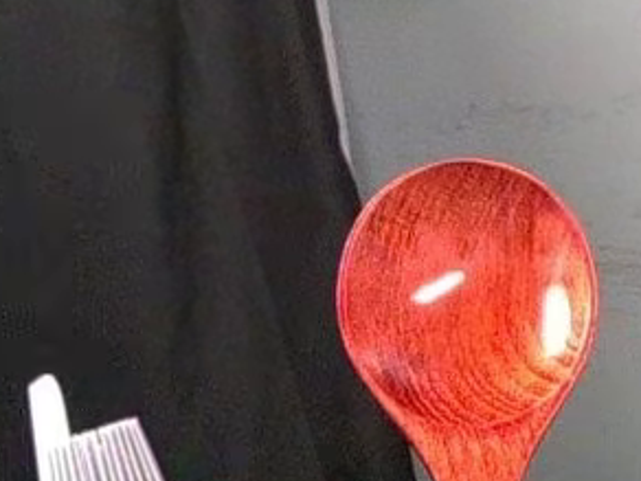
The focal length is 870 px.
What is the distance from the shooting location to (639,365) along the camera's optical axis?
2.410 feet

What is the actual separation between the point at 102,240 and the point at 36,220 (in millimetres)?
62

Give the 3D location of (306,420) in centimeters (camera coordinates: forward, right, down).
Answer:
(96.4, -1.3, 19.6)

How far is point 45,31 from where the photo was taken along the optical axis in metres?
0.798

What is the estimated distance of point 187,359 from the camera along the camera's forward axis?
0.905 m

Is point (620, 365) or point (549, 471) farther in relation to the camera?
point (549, 471)

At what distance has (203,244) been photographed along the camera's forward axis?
35.16 inches

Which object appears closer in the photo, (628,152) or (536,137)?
(628,152)

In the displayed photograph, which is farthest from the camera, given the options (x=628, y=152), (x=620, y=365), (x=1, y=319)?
(x=1, y=319)

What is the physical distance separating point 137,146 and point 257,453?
0.359m

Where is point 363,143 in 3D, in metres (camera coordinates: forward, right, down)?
(0.914, 0.047, -0.103)

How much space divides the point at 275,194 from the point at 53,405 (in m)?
0.621

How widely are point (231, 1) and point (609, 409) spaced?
53.2cm

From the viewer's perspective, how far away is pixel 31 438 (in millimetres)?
846

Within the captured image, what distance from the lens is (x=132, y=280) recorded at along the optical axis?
86.8cm

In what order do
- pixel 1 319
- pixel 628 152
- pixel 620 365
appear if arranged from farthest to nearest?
1. pixel 1 319
2. pixel 620 365
3. pixel 628 152

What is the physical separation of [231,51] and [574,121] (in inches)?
13.74

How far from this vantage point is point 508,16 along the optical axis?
2.434 feet

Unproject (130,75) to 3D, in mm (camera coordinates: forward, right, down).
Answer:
(838, -178, -157)

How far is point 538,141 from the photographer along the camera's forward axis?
753 mm

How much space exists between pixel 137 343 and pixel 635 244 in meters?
0.485

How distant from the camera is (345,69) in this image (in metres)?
0.900
